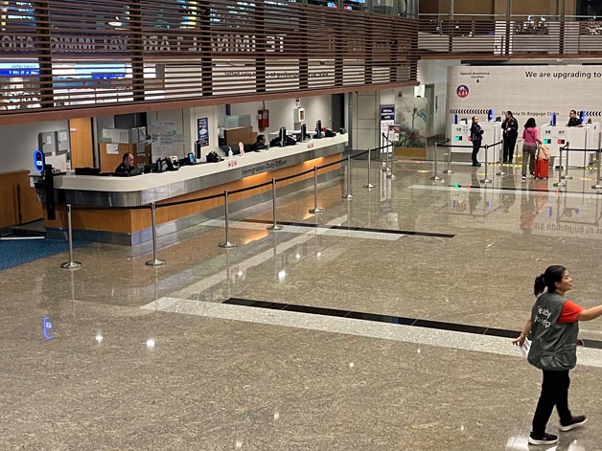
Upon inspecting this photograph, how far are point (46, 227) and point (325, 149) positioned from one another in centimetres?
794

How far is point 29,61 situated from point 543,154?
13.1m

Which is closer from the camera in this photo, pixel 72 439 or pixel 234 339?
pixel 72 439

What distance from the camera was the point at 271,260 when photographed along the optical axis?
11350 mm

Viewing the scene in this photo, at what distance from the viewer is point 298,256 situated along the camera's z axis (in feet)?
38.1

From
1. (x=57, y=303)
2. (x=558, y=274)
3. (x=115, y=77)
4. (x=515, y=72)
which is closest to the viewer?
(x=558, y=274)

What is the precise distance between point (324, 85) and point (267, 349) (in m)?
11.5

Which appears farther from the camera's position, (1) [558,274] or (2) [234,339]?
(2) [234,339]

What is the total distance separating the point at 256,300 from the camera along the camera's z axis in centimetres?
942

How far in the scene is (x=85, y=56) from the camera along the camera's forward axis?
35.6 feet

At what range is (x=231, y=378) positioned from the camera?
7063 mm

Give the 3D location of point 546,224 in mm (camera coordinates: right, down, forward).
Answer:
(4340, -18, 13505)

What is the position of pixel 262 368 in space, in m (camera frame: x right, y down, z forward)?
(-0.36, 1.33, 7.28)

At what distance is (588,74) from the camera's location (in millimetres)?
21970

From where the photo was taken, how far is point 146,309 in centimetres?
921

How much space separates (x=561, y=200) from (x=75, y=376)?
11.6m

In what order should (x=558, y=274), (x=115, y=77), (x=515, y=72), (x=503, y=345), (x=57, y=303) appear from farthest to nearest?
1. (x=515, y=72)
2. (x=115, y=77)
3. (x=57, y=303)
4. (x=503, y=345)
5. (x=558, y=274)

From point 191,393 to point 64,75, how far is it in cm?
564

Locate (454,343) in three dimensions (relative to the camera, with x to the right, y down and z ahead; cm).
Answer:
(155, 118, 778)

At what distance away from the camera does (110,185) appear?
1265 cm

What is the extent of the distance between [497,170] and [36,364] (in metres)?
15.3

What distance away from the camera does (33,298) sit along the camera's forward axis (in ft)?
32.4

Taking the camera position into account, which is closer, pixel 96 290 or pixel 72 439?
pixel 72 439
